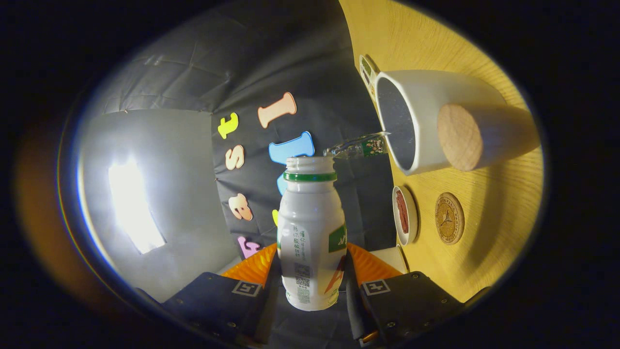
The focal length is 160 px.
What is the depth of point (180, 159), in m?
1.189
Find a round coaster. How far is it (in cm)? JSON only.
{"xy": [448, 210], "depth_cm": 16.1}
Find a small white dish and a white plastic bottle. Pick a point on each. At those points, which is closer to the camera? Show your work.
Small white dish: at (410, 210), depth ≈ 29.2 cm
White plastic bottle: at (311, 214), depth ≈ 9.2 cm
Depths: 9.2 < 29.2
Closer: white plastic bottle
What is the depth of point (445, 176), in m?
0.170
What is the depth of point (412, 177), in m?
0.324
